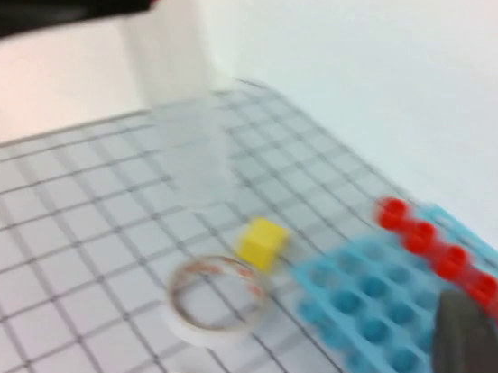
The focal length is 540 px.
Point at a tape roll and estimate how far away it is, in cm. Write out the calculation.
Location: (189, 330)
Edges: (165, 299), (266, 304)
Size in the image = √((266 - 165)² + (304 - 299)²) = 101 px
True size ≈ 8.9 cm
Depth = focal length × true size / size in the image = 540 × 8.9 / 101 = 47.6 cm
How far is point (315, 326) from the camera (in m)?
0.496
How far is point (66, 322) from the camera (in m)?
0.450
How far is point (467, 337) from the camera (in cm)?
9.1
